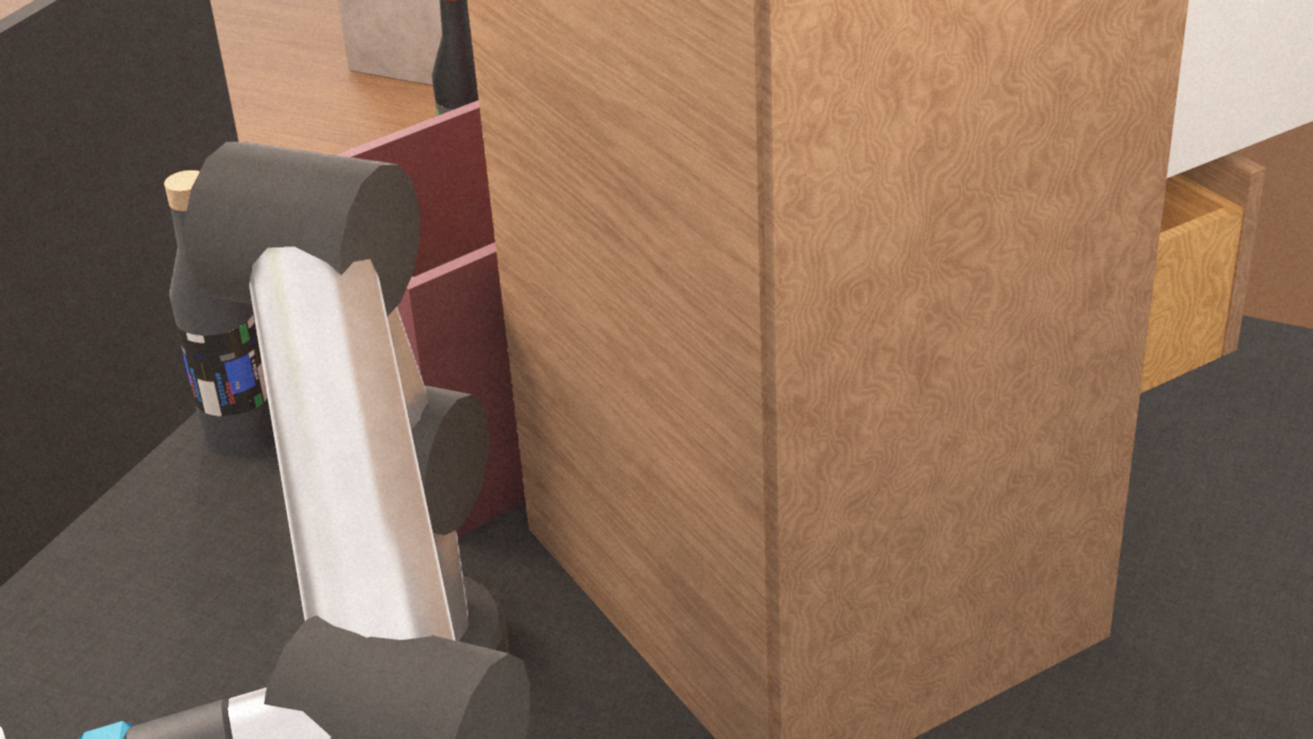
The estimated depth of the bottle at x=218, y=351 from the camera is 5 ft.
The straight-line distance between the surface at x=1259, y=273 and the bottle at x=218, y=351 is 3 ft.
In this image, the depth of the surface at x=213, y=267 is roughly 3 ft.
